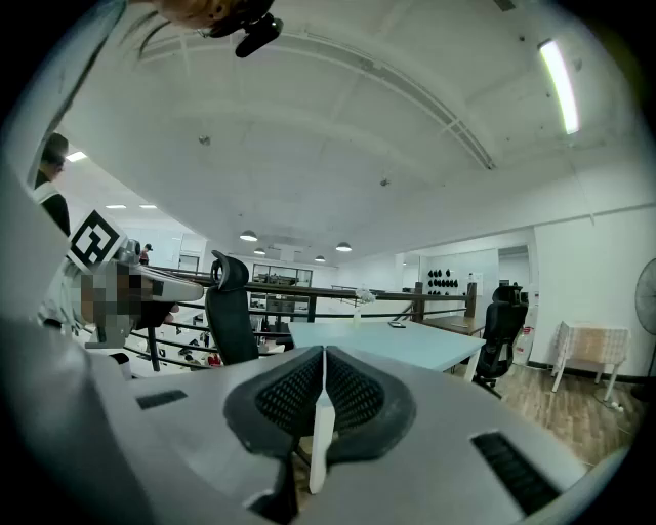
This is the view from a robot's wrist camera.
camera to point (255, 210) longer than camera to the table at pixel (400, 340)?
=> Yes
For point (365, 209) and point (296, 221), whose distance to the camera is larger? Answer in a sentence.
=> Of point (365, 209) and point (296, 221), the one sitting further away is point (296, 221).
How far back from the lens is point (373, 345)? Report lengths in m. Answer in a sentence.
=> From where the picture was taken, point (373, 345) is about 0.78 meters away.
For this image, determine the depth of point (329, 261). Report lengths in m. Answer in a sentence.
=> Relative to the camera, point (329, 261) sits at a depth of 7.72 meters.
Check: point (345, 172) nearer than 1 meter to camera?
=> No
